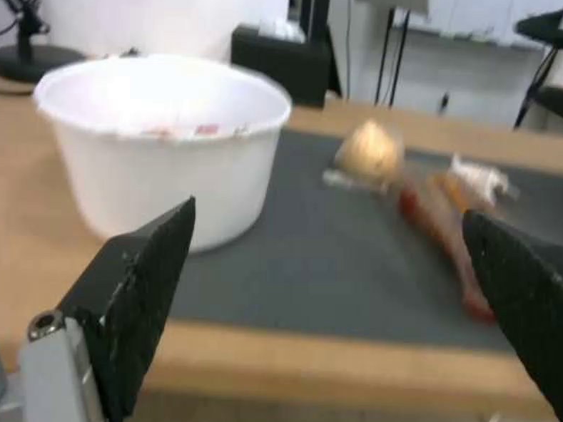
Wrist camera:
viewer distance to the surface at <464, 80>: 3.01 m
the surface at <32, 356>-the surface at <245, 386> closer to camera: the surface at <32, 356>
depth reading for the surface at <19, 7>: 0.61 m
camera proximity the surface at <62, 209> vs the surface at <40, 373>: the surface at <40, 373>
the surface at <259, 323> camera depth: 0.27 m
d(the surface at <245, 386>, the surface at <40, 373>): 0.21 m
